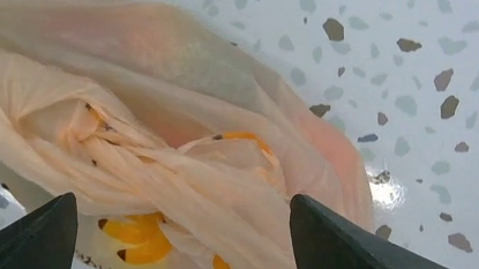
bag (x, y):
[189, 96]
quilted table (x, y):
Not in view
